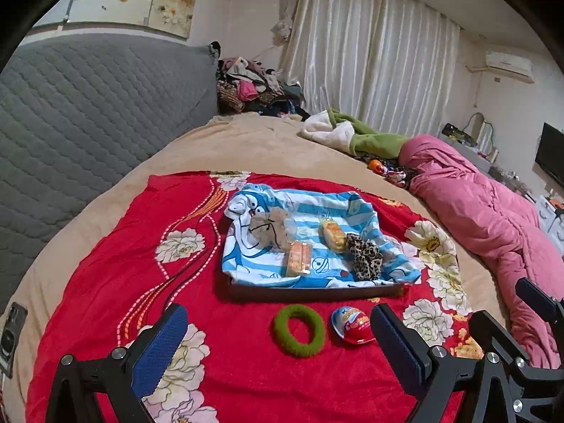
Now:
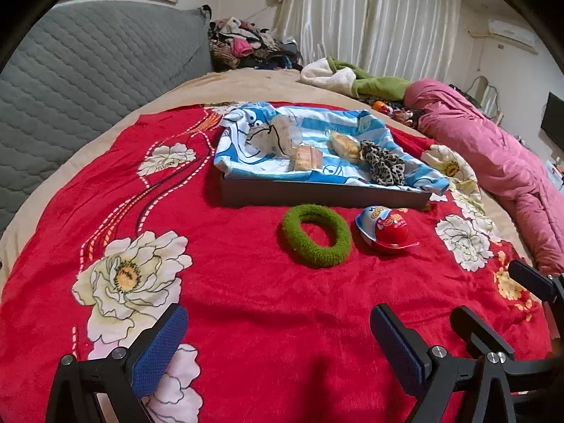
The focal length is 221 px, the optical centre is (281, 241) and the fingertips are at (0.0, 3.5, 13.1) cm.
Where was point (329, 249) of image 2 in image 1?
[307, 346]
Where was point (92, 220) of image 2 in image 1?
[121, 304]
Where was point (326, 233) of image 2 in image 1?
[307, 330]
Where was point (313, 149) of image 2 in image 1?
[304, 245]
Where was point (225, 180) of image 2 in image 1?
[232, 285]
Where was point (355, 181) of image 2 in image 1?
[335, 282]
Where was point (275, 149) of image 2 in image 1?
[272, 243]
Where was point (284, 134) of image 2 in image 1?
[280, 230]
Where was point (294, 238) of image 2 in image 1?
[282, 338]
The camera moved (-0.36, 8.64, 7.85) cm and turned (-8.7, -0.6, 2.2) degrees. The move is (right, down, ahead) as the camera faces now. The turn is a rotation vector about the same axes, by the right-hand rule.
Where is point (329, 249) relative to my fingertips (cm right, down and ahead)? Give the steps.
Match in image 1: (307, 346)
Lens distortion: too large to triangulate
Estimated depth ~ 20.0 cm
Right of the camera ~ 4.5 cm
Down from the camera ~ 0.7 cm
From the fingertips = (right, down, depth) - fingertips = (4.5, 0.7, 20.0) - (0.0, 3.5, 13.1) = (4.5, -2.8, 6.9) cm
Between the fingers? no
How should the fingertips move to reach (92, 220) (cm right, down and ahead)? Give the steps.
Match in image 1: (121, 304)
Lens distortion: too large to triangulate
Estimated depth ~ 19.4 cm
Right of the camera ~ -23.1 cm
Down from the camera ~ -2.7 cm
From the fingertips = (right, down, depth) - fingertips = (-23.1, -2.7, 19.4) - (0.0, 3.5, 13.1) = (-23.1, -6.2, 6.3) cm
Between the fingers? no
